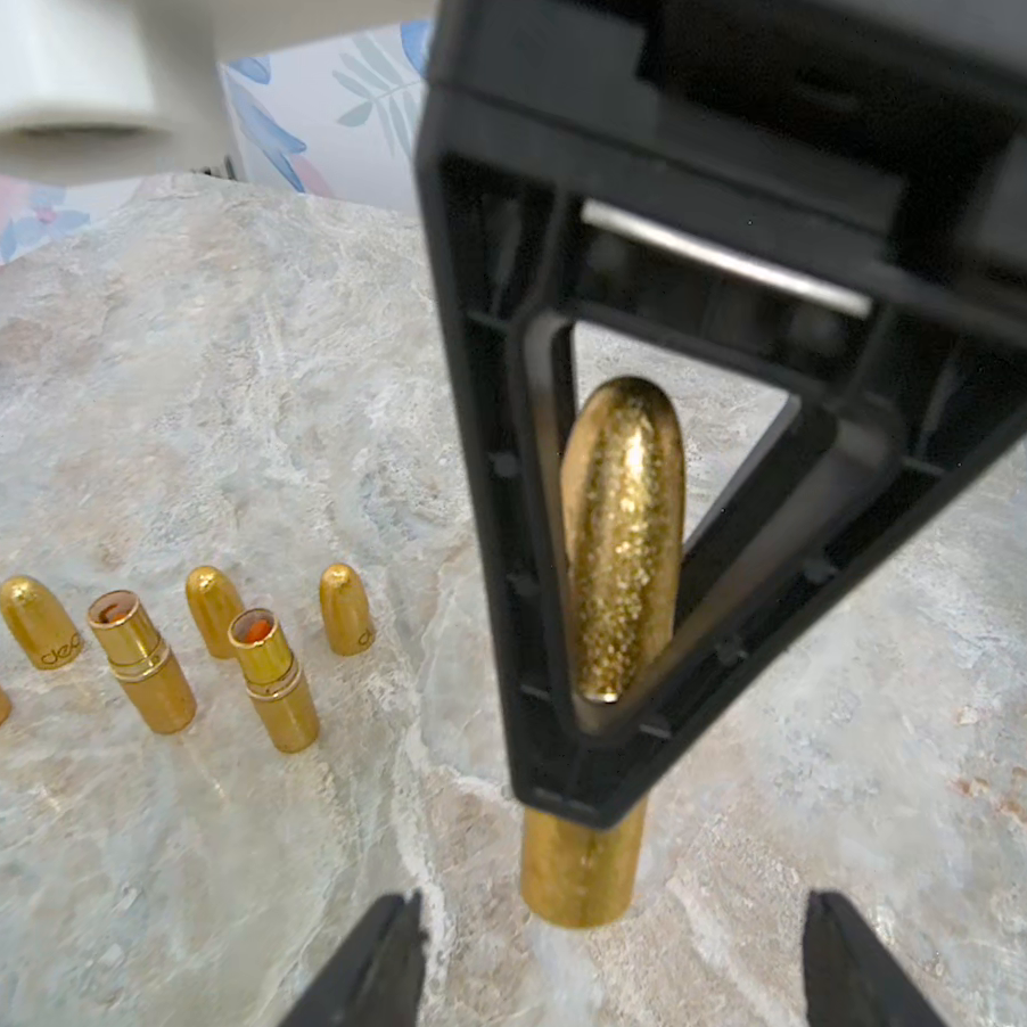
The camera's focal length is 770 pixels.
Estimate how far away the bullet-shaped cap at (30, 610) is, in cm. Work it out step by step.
Real span ≈ 4.0 cm
Endpoints: (10, 580), (66, 664)
Apparent span = √((66 - 10)² + (664 - 580)²) = 101 px
Depth = focal length · real span / apparent span = 770 · 4.0 / 101 = 30.5 cm
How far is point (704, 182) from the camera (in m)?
0.067
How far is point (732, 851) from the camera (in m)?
0.270
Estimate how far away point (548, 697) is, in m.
0.097
